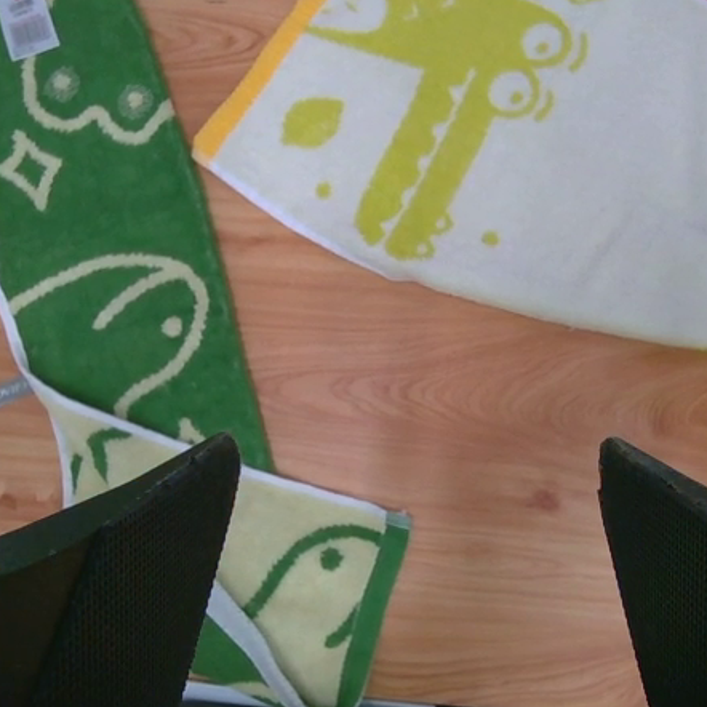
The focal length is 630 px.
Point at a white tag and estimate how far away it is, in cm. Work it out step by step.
Location: (29, 31)
Edges: (0, 25), (49, 10)
Size in the image = √((49 - 0)² + (25 - 10)²) = 51 px
Actual size ≈ 3.1 cm
Distance from the camera = focal length × actual size / size in the image = 630 × 3.1 / 51 = 38.3 cm
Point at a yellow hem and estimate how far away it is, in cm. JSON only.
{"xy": [231, 111], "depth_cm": 36.5}
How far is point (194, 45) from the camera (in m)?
0.37
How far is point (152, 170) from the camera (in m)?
0.36
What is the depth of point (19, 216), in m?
0.36
